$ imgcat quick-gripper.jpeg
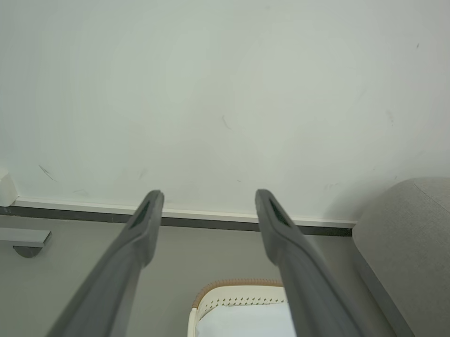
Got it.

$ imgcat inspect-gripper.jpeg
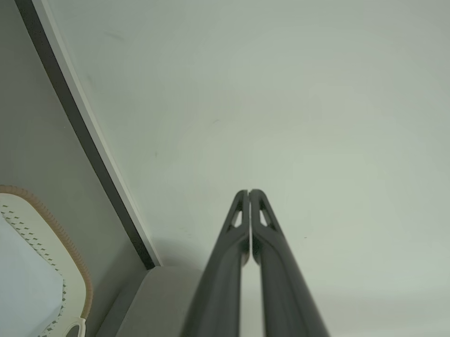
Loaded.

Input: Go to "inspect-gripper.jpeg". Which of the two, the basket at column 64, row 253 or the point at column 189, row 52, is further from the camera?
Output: the point at column 189, row 52
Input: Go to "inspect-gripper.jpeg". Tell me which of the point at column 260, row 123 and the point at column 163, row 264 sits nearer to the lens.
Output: the point at column 260, row 123
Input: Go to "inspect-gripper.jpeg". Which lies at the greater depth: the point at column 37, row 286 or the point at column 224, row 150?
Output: the point at column 224, row 150
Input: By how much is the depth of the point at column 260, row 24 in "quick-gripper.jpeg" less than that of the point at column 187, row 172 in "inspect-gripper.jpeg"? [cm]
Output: 17 cm
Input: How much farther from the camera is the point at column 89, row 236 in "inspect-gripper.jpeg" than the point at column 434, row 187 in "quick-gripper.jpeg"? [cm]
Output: 11 cm
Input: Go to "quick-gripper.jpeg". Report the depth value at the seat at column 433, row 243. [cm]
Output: approximately 47 cm
